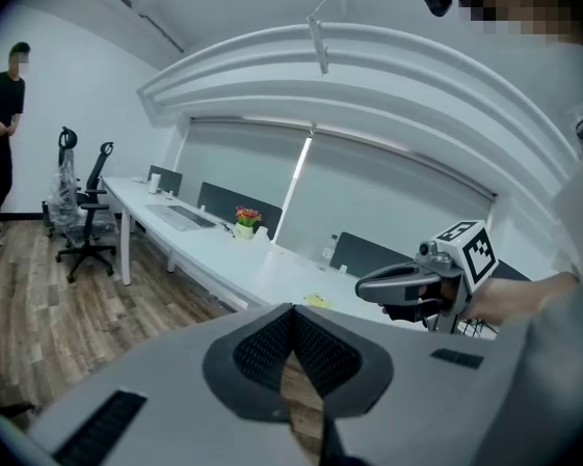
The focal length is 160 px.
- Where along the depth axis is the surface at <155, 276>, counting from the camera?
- The depth of the surface at <155, 276> is 125 cm.
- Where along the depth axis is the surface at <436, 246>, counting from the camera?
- The depth of the surface at <436, 246> is 18 cm.
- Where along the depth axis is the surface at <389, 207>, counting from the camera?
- The depth of the surface at <389, 207> is 109 cm.
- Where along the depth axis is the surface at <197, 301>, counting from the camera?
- The depth of the surface at <197, 301> is 123 cm.
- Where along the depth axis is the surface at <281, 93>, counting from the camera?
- The depth of the surface at <281, 93> is 112 cm.
